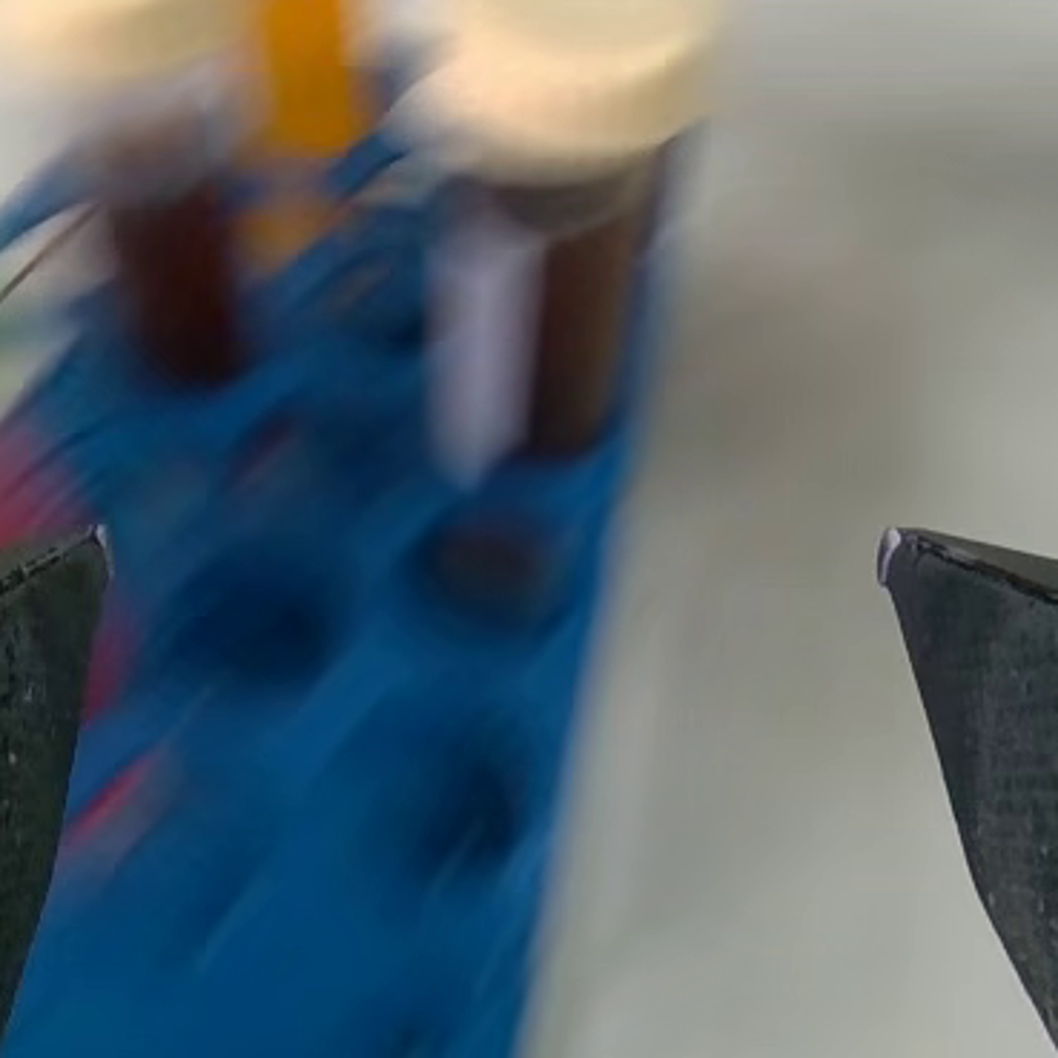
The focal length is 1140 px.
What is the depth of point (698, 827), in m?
0.19
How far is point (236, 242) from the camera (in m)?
0.20
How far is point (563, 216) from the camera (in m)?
0.16
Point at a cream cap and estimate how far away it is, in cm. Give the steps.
Pixel: (572, 32)
Edges: (434, 51), (712, 51)
Size in pixels = 712 - 434 = 278 px
True size ≈ 3.7 cm
Depth = focal length * true size / size in pixels = 1140 * 3.7 / 278 = 15.2 cm
